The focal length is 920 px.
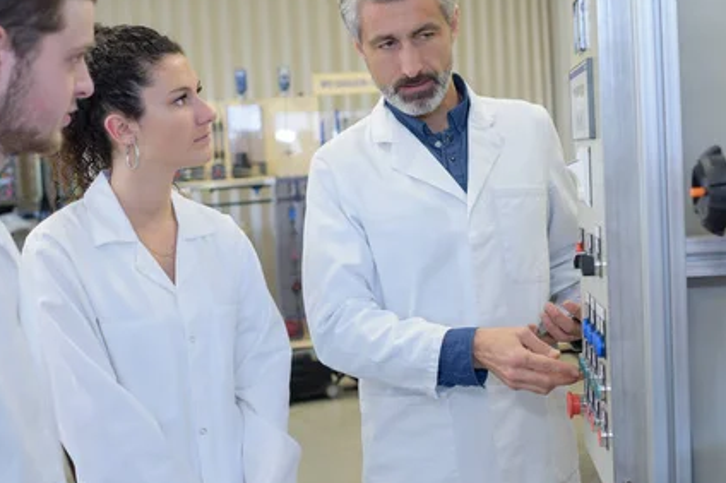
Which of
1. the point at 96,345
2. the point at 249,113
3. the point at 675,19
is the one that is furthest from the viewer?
the point at 249,113

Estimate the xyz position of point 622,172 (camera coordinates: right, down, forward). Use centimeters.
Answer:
(34, -9, 121)

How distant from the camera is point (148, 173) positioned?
66.9 inches

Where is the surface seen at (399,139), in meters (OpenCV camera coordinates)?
(0.07, -0.19, 1.76)

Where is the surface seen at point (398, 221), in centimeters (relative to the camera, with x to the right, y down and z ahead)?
(7, -4, 170)

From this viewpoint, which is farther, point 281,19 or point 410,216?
point 281,19

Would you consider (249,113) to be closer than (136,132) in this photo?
No

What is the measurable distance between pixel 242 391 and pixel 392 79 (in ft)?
2.10

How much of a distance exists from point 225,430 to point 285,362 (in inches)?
7.4

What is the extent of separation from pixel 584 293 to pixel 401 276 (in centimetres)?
38

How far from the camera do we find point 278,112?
6.02 m

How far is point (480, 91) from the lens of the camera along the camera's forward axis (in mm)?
7115

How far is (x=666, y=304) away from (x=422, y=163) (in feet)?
2.22

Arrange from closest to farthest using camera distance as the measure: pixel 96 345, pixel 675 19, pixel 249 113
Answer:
1. pixel 675 19
2. pixel 96 345
3. pixel 249 113

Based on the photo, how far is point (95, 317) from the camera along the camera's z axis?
1562 millimetres

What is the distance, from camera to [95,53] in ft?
5.64

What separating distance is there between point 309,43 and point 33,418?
241 inches

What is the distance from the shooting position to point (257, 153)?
19.9 feet

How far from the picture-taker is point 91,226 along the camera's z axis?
5.34ft

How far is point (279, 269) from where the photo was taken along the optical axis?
6100 millimetres

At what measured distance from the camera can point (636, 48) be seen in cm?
116

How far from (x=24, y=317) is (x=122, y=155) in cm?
53

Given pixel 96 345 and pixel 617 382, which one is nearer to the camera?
pixel 617 382
